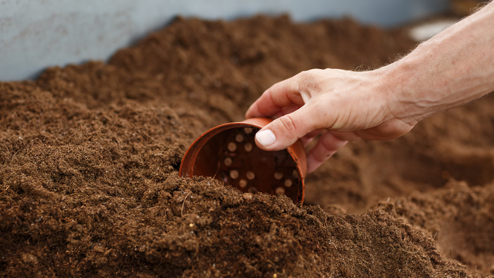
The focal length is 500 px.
What would a ruler say the plastic nursery pot at [247, 161] is, lengthwise in inches? Reply in plain English. -> That's around 4 in.
